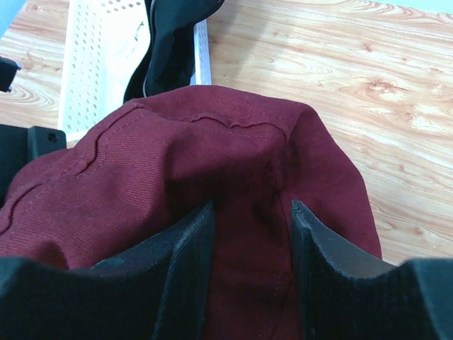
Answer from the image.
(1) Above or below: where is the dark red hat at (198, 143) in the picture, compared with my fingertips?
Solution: above
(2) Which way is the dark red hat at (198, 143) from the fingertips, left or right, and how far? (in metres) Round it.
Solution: 0.02 metres left
